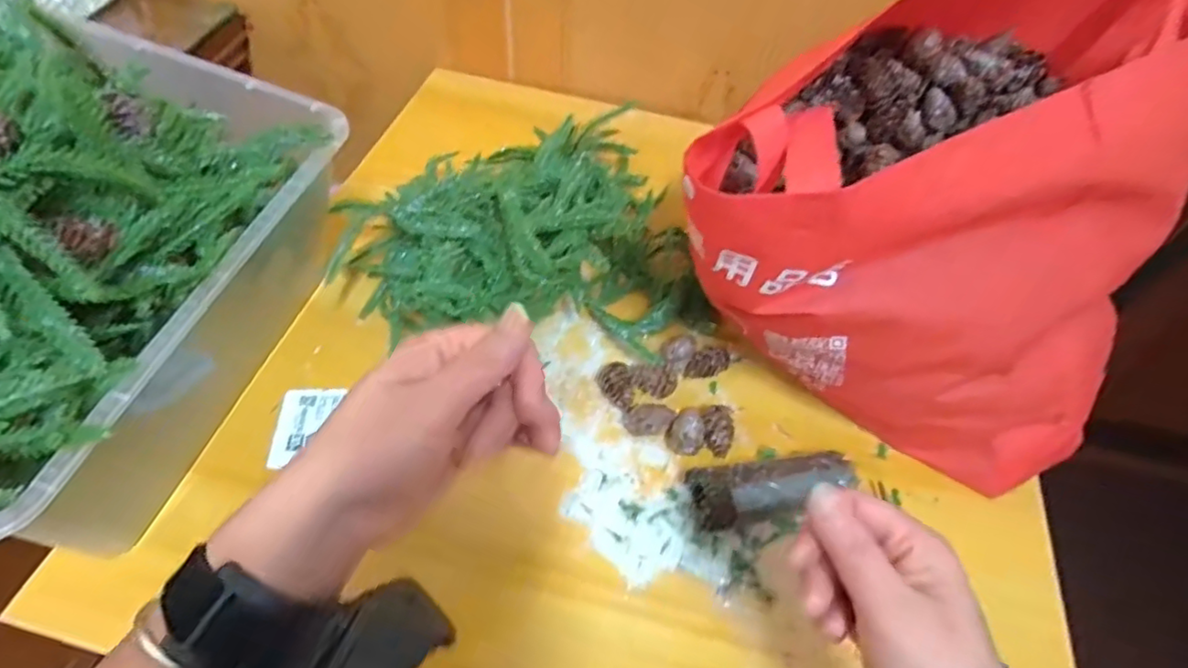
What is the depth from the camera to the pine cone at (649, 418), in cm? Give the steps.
Edges: (622, 418), (675, 418)
Physical size across the view ≈ 3.7 cm
Size in pixels = 675 − 622 = 53 px
Focal length ≈ 610 px
Distance from the camera = focal length × physical size / size in pixels = 610 × 3.7 / 53 = 42.6 cm
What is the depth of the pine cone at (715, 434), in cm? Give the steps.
Edges: (716, 404), (722, 458)
Physical size across the view ≈ 3.7 cm
Size in pixels = √((722 − 716)² + (458 − 404)²) = 54 px
Distance from the camera = focal length × physical size / size in pixels = 610 × 3.7 / 54 = 41.8 cm
